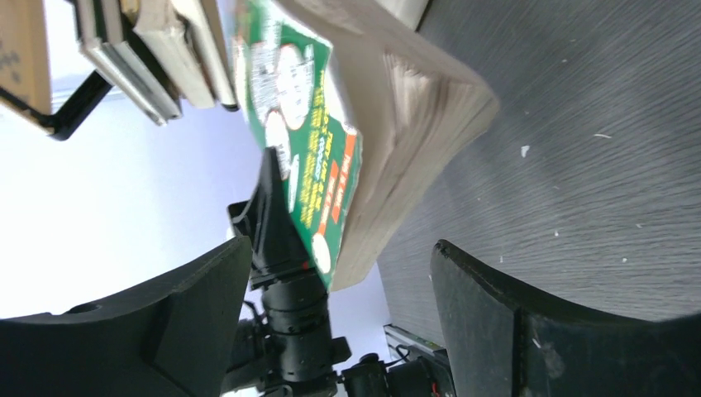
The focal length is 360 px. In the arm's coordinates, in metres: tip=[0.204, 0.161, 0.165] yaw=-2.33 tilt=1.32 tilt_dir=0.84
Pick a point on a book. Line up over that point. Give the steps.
Book: pixel (161, 29)
Going straight down, the gripper lands at: (650, 176)
Gap right in the image ≈ -0.239 m
Gap up in the image ≈ -0.009 m (measured parallel to the ground, though from here the point appears above the landing spot)
Image right, in the arm's axes = (cos(yaw), sin(yaw)) = (cos(-2.33), sin(-2.33)) = (-0.688, -0.725)
Image up, in the arm's axes = (-sin(yaw), cos(yaw)) = (0.725, -0.688)
Move = gap right * image right + gap up * image up = -0.239 * (-0.688, -0.725) + (-0.009) * (0.725, -0.688) = (0.158, 0.179) m
Goal = tip + move = (0.204, 0.161) + (0.158, 0.179) = (0.362, 0.340) m
Length of the move = sqrt(0.158^2 + 0.179^2) = 0.239 m
Lined up before moving (within 0.02 m)? 0.239 >= 0.02, so no
